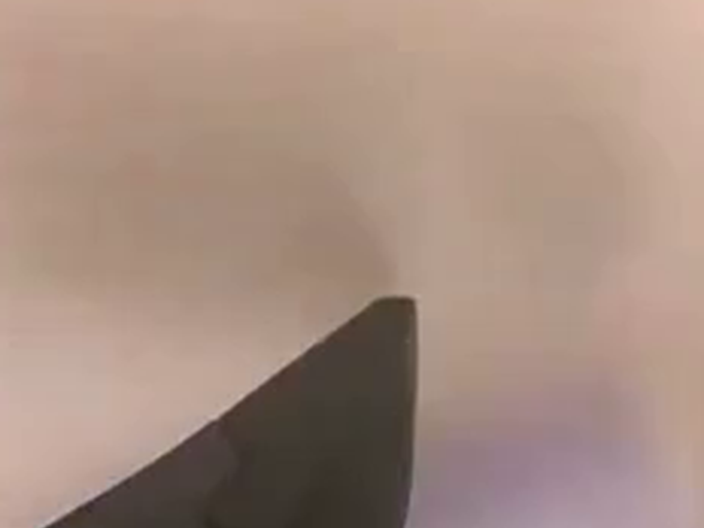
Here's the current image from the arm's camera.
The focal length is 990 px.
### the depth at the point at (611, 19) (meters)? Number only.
0.104

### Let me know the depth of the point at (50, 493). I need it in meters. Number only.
0.126

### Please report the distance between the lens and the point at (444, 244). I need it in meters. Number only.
0.116

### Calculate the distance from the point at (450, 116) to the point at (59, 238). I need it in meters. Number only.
0.044

